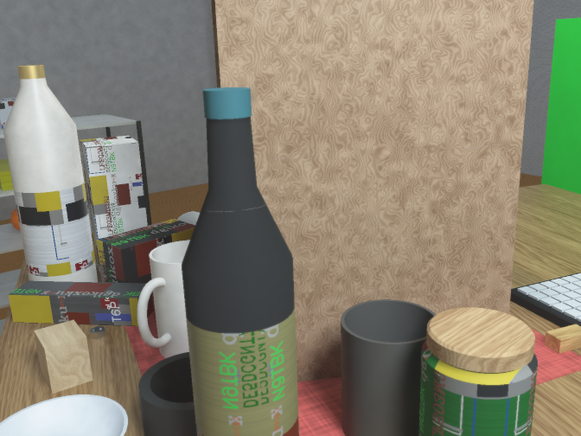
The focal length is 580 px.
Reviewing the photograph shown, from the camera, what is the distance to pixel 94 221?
33.63 inches

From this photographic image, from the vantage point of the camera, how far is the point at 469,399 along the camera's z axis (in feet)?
1.257

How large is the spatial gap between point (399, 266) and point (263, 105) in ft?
0.672

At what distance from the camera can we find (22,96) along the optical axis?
743 millimetres

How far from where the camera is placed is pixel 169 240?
0.828 metres

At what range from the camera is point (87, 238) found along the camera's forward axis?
0.812 meters

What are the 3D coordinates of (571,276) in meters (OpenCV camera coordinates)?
(0.380, 0.079, 0.780)

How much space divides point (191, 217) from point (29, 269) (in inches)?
10.14

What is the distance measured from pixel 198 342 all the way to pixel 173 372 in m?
0.176

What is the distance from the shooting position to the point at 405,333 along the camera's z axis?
1.730 ft

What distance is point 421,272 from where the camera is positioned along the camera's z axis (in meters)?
0.574

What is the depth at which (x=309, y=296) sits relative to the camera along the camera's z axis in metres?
0.566

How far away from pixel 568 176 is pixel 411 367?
0.993 metres

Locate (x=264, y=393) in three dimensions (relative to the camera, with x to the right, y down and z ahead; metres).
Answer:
(-0.017, 0.118, 0.393)

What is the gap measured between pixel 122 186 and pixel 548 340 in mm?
597

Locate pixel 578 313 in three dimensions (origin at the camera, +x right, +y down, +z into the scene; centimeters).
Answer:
(33.7, 11.2, 67.4)

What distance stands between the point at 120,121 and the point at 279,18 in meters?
1.261

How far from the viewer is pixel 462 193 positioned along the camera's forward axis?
21.92 inches
